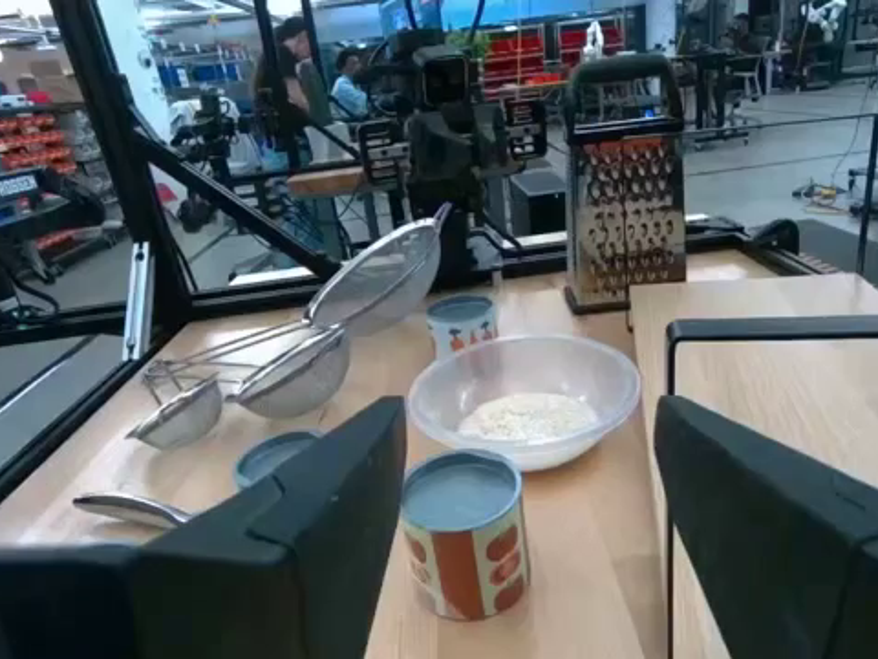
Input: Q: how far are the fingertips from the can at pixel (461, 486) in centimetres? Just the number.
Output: 20.5
